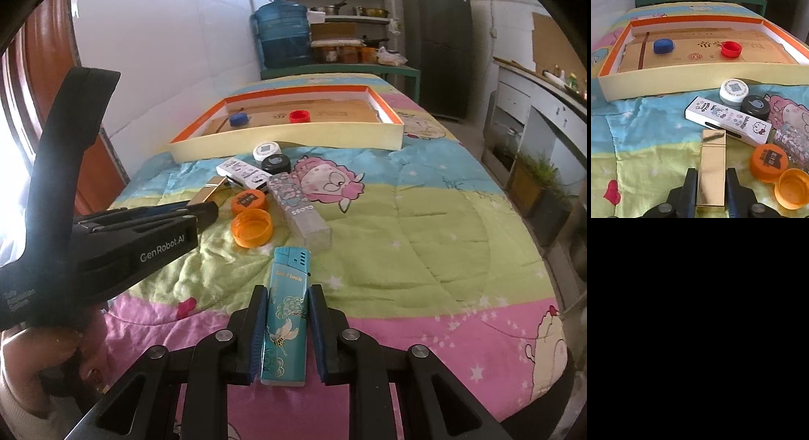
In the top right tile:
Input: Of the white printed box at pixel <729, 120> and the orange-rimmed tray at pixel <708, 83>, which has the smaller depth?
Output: The white printed box
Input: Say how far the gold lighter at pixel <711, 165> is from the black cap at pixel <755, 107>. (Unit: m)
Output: 0.078 m
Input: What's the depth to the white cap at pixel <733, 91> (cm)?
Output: 17.9 cm
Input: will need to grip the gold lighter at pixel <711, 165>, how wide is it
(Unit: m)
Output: 0.018 m
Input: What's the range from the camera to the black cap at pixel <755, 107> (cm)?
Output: 16.7 cm
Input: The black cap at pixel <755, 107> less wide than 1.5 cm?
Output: No
